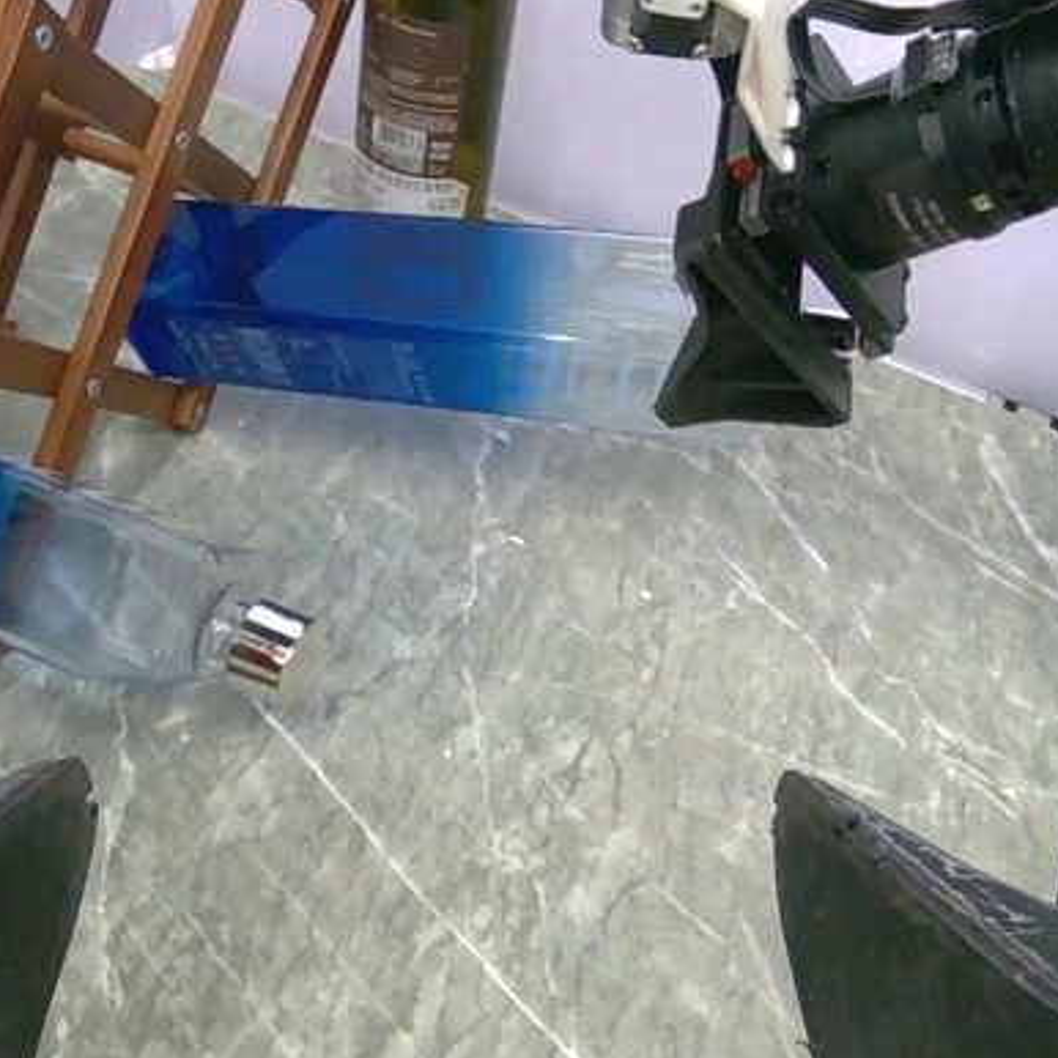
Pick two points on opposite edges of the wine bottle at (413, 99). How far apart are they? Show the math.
Actual size: about 7.0 cm
Opposite edges: (360, 96), (499, 105)
Apparent size = sqrt((499 - 360)^2 + (105 - 96)^2) = 139 px
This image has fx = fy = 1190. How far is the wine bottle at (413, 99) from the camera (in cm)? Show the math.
Depth = focal length * actual size / apparent size = 1190 * 7.0 / 139 = 59.9 cm
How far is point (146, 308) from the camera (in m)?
0.512
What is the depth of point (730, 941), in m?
0.457
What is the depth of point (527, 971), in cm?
43.9
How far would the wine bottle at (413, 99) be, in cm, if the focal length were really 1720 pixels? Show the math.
Depth = focal length * actual size / apparent size = 1720 * 7.0 / 139 = 86.6 cm
